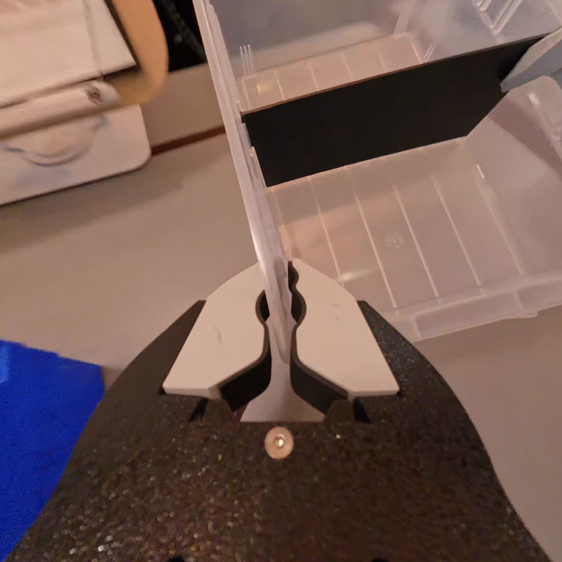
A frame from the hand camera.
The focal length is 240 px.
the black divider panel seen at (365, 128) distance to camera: 6.6 inches
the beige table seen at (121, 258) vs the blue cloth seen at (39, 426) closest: the blue cloth
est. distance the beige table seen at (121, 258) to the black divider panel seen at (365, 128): 10.5 inches
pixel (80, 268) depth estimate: 10.1 inches
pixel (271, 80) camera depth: 9.7 inches
